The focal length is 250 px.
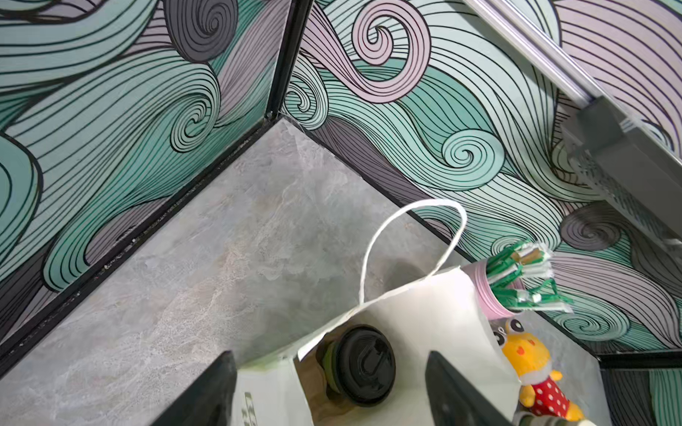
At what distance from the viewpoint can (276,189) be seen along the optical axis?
526 mm

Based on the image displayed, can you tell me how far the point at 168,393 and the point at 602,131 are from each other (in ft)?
2.189

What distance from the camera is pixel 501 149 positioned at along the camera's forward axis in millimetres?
537

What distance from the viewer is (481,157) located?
1.850ft

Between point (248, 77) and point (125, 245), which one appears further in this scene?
point (248, 77)

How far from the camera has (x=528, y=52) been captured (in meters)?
0.401

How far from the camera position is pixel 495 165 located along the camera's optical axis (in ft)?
1.851

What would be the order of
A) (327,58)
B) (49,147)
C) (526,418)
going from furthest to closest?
1. (327,58)
2. (526,418)
3. (49,147)

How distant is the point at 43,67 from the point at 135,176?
0.604 ft

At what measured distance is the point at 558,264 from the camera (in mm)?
662

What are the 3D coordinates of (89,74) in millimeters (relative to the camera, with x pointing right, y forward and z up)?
(-237, 226, 122)

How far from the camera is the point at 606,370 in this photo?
30.56 inches

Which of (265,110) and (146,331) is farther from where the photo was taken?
(265,110)

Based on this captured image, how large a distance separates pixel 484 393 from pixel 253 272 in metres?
0.352

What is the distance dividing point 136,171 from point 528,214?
78.7 centimetres

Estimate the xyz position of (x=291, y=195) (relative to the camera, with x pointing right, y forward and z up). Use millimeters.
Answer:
(-109, 535, 33)

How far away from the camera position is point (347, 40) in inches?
19.99

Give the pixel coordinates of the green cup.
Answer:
(360, 364)
